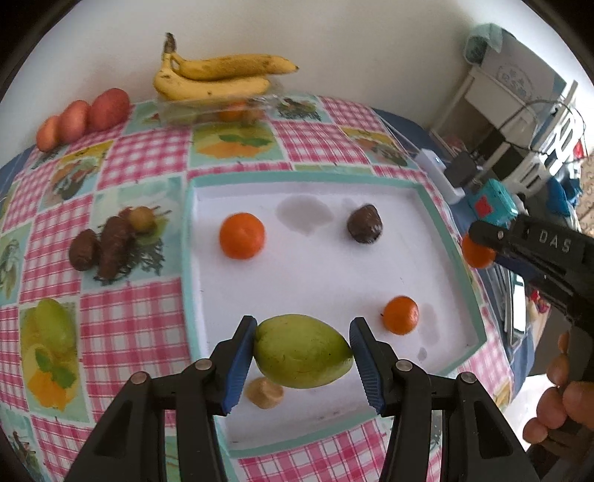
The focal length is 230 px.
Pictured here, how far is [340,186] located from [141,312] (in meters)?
0.244

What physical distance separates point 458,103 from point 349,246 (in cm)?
61.0

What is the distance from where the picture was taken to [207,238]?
19.6cm

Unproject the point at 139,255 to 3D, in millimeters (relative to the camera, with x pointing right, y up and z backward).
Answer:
(-150, 5, -174)

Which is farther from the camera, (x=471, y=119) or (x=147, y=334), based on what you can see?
(x=471, y=119)

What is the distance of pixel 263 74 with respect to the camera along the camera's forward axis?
26.0 centimetres

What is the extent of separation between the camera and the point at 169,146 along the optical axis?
0.763 feet

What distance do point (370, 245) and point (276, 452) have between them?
214 millimetres

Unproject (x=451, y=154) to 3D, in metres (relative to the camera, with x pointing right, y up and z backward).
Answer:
(0.418, 0.296, -0.479)

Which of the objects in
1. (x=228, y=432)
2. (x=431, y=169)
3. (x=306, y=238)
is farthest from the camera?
(x=431, y=169)

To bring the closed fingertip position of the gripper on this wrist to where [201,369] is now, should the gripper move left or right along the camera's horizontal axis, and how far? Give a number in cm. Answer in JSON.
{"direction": "left", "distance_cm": 3.5}

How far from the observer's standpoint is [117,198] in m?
0.187

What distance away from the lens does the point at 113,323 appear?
0.465 feet

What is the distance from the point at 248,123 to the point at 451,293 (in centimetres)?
37.0

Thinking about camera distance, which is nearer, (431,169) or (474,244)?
(474,244)

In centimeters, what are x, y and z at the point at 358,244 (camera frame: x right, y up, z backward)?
(6.1, 1.7, -23.5)

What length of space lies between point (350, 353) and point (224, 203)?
18.4 cm

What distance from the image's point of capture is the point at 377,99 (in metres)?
0.433

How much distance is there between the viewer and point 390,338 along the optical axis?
0.199 m

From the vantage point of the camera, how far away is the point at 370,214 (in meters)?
0.219

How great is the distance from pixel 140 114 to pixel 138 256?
0.297 metres

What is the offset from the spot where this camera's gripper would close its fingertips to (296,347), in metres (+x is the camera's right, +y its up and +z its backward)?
(-0.002, -0.003, 0.036)

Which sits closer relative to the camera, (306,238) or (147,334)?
(147,334)

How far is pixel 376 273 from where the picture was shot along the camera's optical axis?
22.6 centimetres

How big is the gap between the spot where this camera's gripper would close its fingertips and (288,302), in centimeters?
6.1

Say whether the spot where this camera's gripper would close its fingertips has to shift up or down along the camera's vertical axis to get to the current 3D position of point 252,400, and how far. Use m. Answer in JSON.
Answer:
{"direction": "down", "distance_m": 0.061}

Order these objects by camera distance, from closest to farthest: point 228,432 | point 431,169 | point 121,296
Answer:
point 228,432, point 121,296, point 431,169
